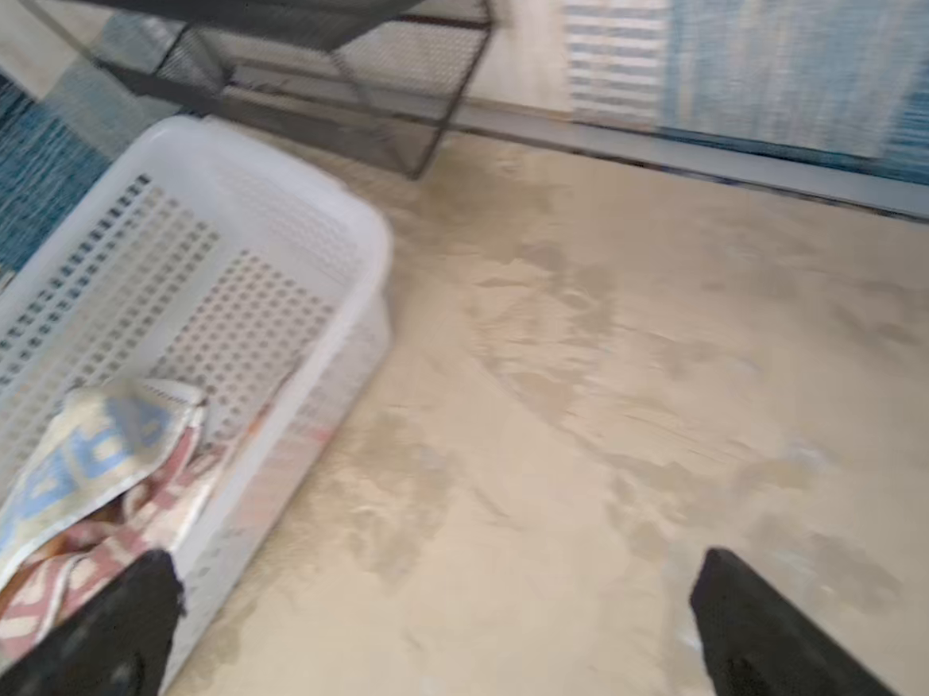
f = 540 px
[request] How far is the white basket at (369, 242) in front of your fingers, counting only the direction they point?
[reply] Looks like 207 mm.
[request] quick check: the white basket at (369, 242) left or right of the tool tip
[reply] Left, as far as I can tell.
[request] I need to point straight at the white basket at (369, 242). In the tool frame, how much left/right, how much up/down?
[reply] Move 34 mm left and 26 mm down.
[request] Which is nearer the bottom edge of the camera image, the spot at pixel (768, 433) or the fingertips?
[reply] The fingertips are closer to the bottom edge than the spot at pixel (768, 433).
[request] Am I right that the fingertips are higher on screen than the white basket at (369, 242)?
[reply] No.
